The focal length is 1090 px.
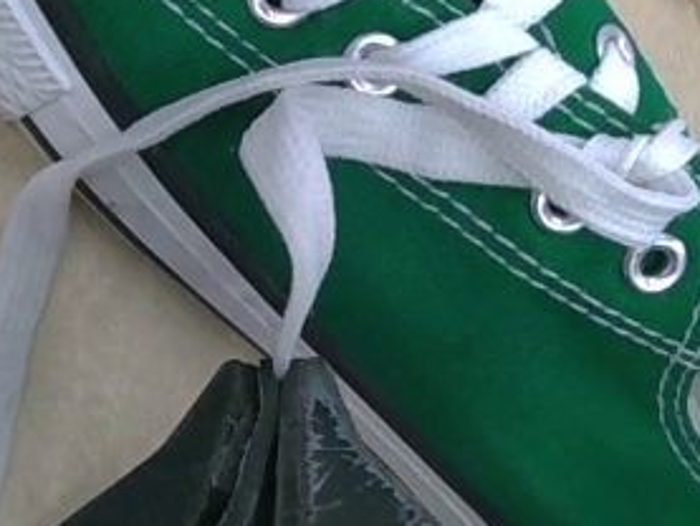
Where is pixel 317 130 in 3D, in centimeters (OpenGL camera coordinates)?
(-0.5, 1.9, -15.4)

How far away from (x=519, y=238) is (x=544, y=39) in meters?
0.030

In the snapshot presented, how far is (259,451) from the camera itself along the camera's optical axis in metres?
0.107

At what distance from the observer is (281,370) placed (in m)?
0.139

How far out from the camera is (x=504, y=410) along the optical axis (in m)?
0.181

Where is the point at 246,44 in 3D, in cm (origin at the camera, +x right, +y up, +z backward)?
(-1.5, 3.1, -15.3)

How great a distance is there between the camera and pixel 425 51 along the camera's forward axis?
0.502 ft

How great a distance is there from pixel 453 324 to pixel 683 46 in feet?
0.451

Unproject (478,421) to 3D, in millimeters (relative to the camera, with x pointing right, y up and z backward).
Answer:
(21, -26, -182)

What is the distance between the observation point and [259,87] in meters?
0.153

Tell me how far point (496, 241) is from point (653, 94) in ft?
0.113

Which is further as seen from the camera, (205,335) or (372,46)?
(205,335)

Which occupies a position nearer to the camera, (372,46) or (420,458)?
(372,46)

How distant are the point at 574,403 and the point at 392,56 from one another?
0.220 ft

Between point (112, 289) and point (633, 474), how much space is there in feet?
0.312

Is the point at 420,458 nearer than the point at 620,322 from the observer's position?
No

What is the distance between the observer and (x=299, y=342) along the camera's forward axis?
0.178 metres

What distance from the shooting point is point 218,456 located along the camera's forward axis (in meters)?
0.104

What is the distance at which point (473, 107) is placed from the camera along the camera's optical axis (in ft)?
0.492

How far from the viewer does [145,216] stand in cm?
16.8

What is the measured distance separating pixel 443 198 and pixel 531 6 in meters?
0.031
